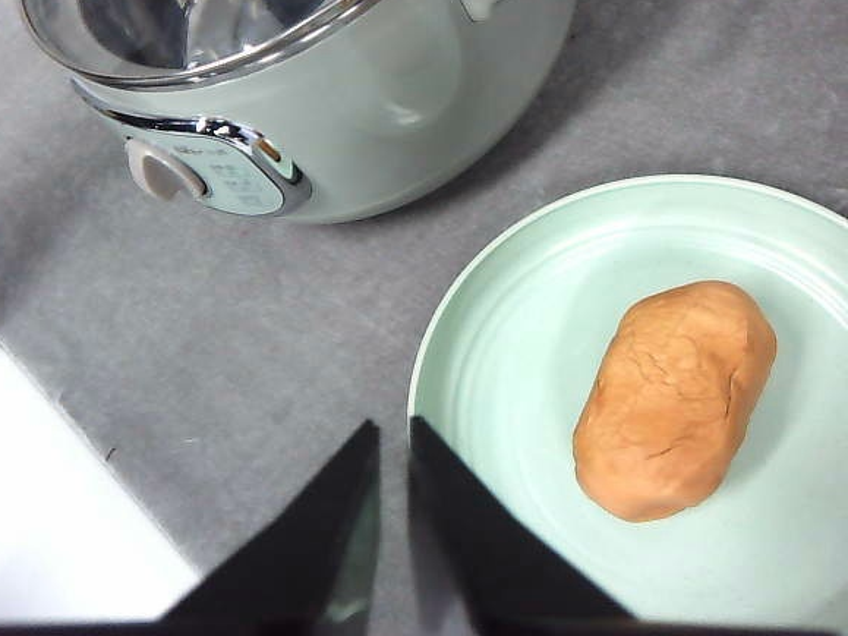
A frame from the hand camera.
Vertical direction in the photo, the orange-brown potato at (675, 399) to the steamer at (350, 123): up.
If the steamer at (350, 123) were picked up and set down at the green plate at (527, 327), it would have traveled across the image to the right.
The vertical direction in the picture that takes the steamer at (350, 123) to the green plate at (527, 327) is down.
